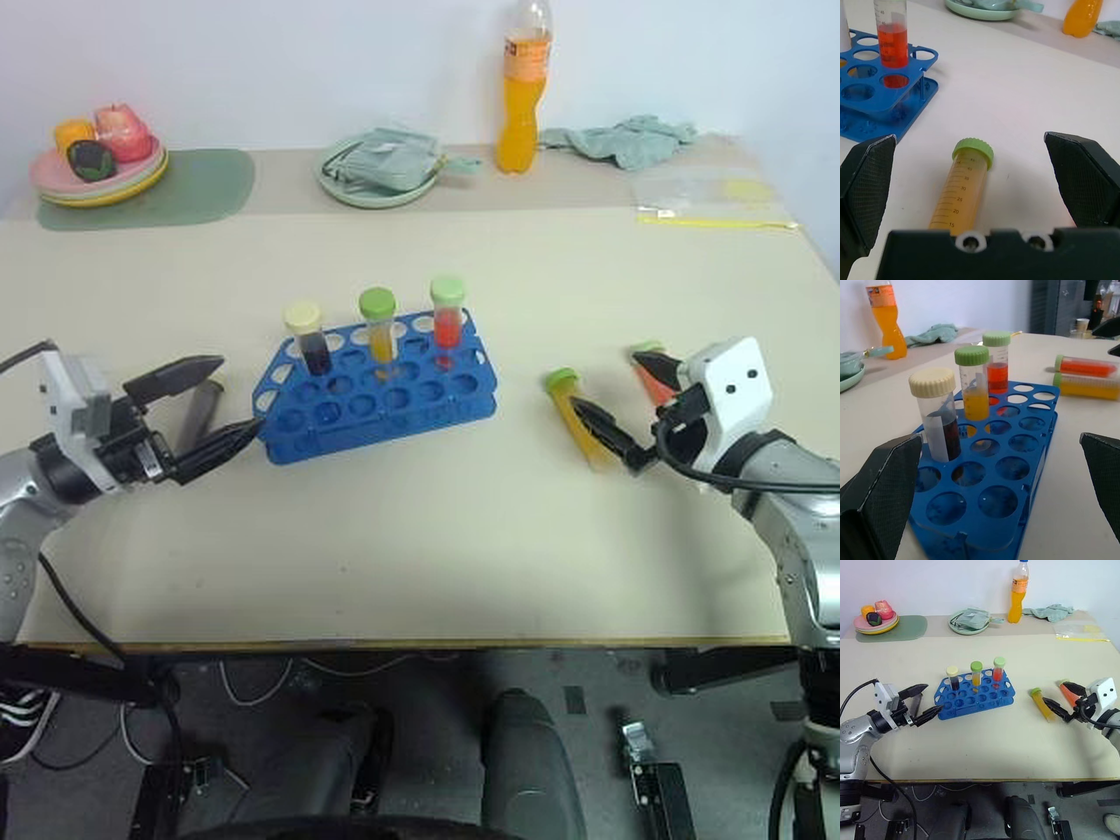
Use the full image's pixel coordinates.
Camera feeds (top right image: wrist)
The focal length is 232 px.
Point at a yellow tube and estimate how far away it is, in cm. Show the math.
Pixel: (962, 185)
Opposite edges: (945, 181), (983, 193)
Size in the image = sqrt((983 - 945)**2 + (193 - 181)**2) = 40 px
Physical size ~ 3.0 cm
Depth = focal length * physical size / size in the image = 232 * 3.0 / 40 = 17.4 cm
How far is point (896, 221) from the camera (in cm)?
16.9
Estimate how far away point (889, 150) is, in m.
0.097
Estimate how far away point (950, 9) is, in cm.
56.3
